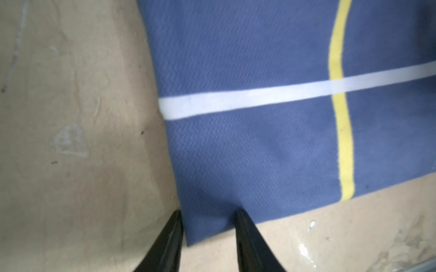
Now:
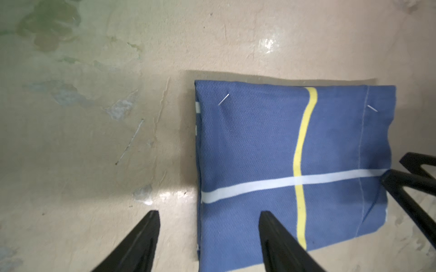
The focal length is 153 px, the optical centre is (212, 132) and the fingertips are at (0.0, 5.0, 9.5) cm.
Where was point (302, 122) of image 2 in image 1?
out of view
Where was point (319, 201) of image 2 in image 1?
[375, 117]
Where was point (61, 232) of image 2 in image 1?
out of view
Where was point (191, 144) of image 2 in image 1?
[135, 43]
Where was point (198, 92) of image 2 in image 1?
out of view
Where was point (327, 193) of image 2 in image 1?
[389, 102]
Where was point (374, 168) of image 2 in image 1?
out of view
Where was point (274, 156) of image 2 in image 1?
[296, 42]
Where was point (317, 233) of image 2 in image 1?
[373, 169]
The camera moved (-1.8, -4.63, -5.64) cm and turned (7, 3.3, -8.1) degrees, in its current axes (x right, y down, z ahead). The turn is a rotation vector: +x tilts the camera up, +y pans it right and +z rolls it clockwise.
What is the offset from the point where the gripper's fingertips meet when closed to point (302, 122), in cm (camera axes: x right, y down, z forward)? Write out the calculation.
In image 1: out of view, so can't triangulate
Depth ≈ 14.2 cm
Right of the camera = (x − centre x) × depth / focal length = (302 − 212) × 14.2 / 153 = 8.4 cm
Down from the camera = (y − centre y) × depth / focal length = (122 − 132) × 14.2 / 153 = -0.9 cm
From the fingertips = (right, down, depth) − fingertips = (8.4, -0.9, 14.2) − (0.0, 5.0, 9.5) = (8.4, -5.9, 4.7) cm
If I closed now, would that point be between the fingertips? no
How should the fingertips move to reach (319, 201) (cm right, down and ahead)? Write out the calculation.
In image 1: (375, 117)
Lens distortion: small, but non-square pixels can throw off triangulation
Depth ≈ 15.2 cm
Right of the camera ≈ 10.7 cm
Down from the camera ≈ 6.5 cm
From the fingertips = (right, down, depth) − fingertips = (10.7, 6.5, 15.2) − (0.0, 5.0, 9.5) = (10.7, 1.5, 5.7) cm
If I closed now, would that point be between the fingertips? no
